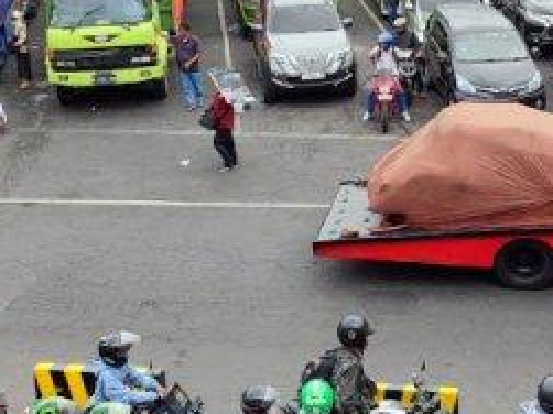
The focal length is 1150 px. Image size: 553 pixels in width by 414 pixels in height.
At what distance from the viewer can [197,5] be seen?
3119 cm

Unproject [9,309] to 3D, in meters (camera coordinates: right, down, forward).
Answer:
(-3.03, 1.16, 13.34)

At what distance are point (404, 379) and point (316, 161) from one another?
7.38m

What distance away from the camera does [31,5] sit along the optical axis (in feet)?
102

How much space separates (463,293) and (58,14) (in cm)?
1150

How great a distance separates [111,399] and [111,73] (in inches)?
508

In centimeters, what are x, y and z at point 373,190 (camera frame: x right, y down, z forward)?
(111, -19, 1309)

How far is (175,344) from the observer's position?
40.3 feet

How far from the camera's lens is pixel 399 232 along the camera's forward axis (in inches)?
507

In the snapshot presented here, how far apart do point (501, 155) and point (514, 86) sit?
21.3 ft

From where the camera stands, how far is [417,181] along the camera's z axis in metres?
12.6

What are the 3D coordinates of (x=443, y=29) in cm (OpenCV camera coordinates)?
(301, -318, 2032)

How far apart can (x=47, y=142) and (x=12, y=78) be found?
5.01m

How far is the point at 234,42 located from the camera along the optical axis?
1049 inches

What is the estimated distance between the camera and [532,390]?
10897mm

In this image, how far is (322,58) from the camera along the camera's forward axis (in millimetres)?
20861

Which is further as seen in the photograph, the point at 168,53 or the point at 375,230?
the point at 168,53

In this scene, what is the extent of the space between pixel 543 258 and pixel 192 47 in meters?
10.2

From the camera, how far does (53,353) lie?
12.2 m
